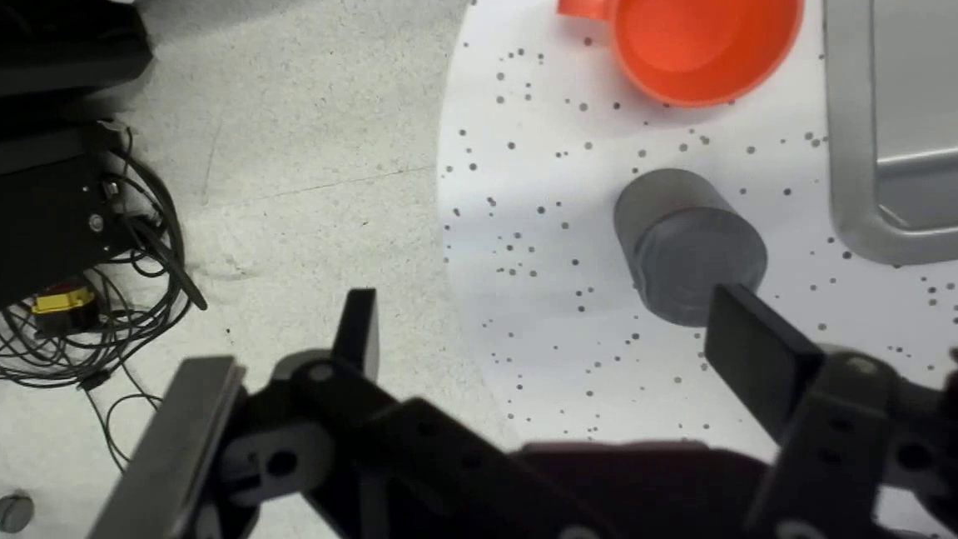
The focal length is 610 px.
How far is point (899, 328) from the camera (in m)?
0.255
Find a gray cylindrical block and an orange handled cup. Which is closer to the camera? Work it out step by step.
Gray cylindrical block: pixel (688, 252), depth: about 20.4 cm
Orange handled cup: pixel (684, 27), depth: about 23.2 cm
Compare the depths: 20.4 < 23.2
Closer to the camera: gray cylindrical block
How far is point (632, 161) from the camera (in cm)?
25.6
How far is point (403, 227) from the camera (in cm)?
88.2
